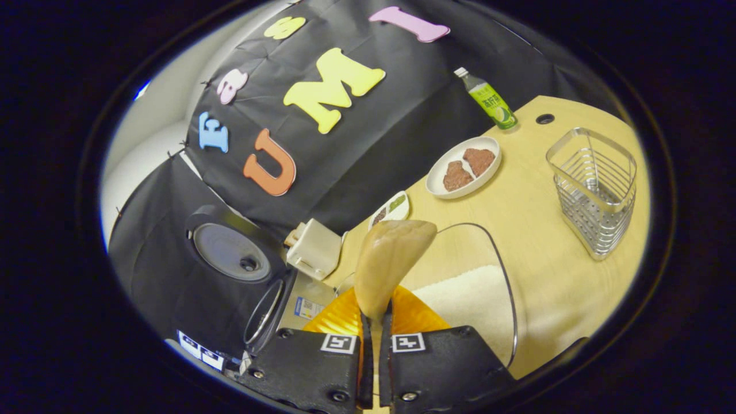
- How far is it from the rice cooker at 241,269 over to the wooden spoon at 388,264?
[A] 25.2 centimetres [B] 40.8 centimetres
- [B] 40.8 centimetres
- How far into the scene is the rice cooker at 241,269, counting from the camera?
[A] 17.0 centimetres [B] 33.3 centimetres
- [B] 33.3 centimetres
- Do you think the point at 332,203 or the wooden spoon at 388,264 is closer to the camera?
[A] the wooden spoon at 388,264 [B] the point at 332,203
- [A] the wooden spoon at 388,264
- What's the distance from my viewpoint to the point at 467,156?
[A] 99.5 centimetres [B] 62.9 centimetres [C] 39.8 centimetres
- [C] 39.8 centimetres
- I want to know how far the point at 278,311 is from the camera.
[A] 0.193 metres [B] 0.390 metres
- [A] 0.193 metres
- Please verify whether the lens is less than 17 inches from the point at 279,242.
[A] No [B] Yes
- [B] Yes
